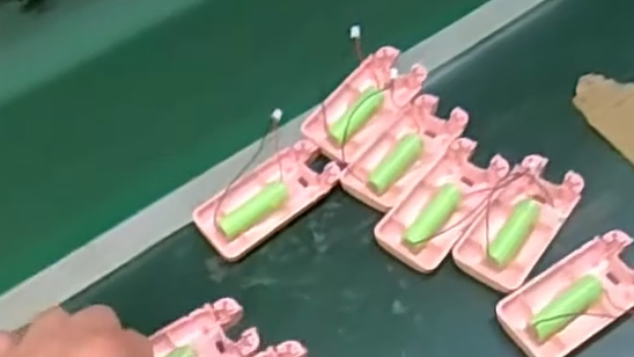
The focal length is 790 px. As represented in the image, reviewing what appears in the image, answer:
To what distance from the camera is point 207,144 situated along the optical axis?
2.052 feet

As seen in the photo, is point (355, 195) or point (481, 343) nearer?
point (481, 343)

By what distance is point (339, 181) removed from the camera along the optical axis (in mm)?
520

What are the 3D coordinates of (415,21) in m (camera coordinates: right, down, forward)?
(0.080, -0.127, 0.637)

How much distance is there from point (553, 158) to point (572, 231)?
6.3 centimetres

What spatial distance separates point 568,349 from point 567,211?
9.2 centimetres

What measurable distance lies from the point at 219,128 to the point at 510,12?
245mm

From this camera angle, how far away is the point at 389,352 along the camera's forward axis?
0.455m

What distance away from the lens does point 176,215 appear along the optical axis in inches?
20.75

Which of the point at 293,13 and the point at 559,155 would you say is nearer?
the point at 559,155

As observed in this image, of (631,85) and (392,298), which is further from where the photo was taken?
(631,85)

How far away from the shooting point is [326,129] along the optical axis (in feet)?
1.775

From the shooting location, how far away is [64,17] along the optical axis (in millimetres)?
692

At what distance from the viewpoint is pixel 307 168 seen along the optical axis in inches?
20.84

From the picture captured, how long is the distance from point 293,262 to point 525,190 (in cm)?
15.7

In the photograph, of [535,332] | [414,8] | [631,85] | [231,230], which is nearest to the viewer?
[535,332]

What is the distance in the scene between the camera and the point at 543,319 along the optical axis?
1.472ft

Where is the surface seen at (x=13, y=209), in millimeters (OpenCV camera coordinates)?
(-216, 22, 568)

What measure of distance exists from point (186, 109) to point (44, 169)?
0.120 m

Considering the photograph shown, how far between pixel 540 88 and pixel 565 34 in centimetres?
5.8

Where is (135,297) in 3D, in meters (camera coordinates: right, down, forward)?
(-0.111, 0.073, 0.485)

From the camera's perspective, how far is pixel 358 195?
0.514 metres

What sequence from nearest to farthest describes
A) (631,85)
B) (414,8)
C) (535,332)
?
(535,332)
(631,85)
(414,8)
